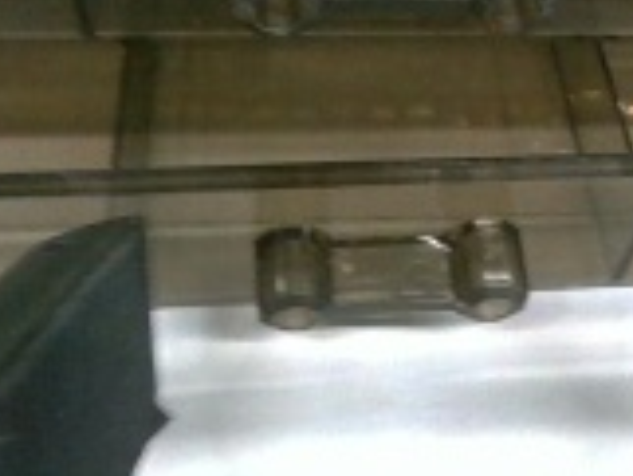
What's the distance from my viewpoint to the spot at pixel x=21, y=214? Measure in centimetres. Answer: 11.2 centimetres
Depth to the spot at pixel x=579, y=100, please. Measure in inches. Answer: 5.9 inches
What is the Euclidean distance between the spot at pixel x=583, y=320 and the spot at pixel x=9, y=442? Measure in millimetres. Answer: 90 millimetres
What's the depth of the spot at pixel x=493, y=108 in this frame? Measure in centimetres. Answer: 14.9 centimetres
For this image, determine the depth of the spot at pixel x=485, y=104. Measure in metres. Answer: 0.149 metres
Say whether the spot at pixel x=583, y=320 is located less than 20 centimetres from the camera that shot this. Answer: yes
